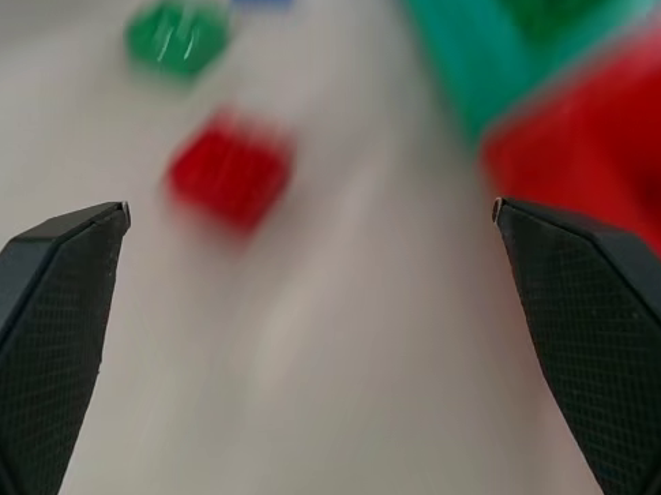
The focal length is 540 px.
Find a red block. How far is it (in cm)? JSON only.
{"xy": [232, 172], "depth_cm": 17.3}
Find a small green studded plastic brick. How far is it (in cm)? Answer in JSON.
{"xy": [177, 36], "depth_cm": 22.1}
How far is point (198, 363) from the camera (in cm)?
14.9
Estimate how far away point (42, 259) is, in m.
0.070
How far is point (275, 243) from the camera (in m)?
0.178
